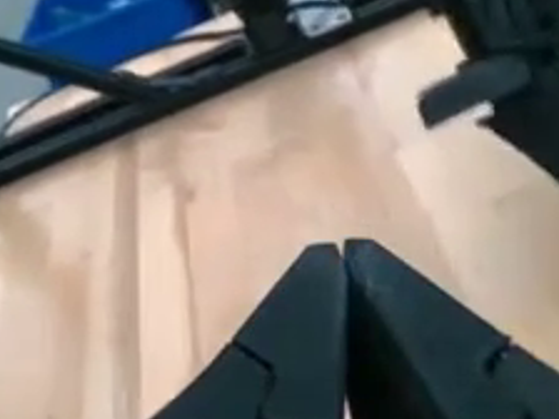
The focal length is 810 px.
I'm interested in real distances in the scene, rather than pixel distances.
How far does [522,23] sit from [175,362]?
340mm

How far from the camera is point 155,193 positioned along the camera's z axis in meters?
0.783

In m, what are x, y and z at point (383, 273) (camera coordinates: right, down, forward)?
(0.012, 0.007, 0.094)

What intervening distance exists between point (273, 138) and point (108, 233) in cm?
18.0

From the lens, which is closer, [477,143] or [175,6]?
[477,143]

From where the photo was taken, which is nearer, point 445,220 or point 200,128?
point 445,220

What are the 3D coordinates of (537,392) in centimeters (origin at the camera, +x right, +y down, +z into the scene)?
(2.1, 1.5, 6.7)

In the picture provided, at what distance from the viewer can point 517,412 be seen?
6.4 cm

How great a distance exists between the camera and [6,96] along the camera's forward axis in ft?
10.133

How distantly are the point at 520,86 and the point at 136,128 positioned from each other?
0.517m

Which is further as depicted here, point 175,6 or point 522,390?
point 175,6

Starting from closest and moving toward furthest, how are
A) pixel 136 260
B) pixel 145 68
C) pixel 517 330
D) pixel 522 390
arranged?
pixel 522 390
pixel 517 330
pixel 136 260
pixel 145 68

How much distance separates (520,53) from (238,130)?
382 millimetres

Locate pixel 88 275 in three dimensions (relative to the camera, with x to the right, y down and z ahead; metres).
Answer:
(-0.171, 0.058, 0.724)

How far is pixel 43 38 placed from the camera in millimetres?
2551

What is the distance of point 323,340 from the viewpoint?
0.077 m

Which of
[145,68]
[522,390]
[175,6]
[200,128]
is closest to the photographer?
[522,390]

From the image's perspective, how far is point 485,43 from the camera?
480 mm

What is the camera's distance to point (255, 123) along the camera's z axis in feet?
2.653

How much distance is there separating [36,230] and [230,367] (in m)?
0.782

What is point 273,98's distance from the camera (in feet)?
2.736

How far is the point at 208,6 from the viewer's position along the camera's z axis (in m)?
2.505

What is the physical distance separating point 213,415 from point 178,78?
2.817ft
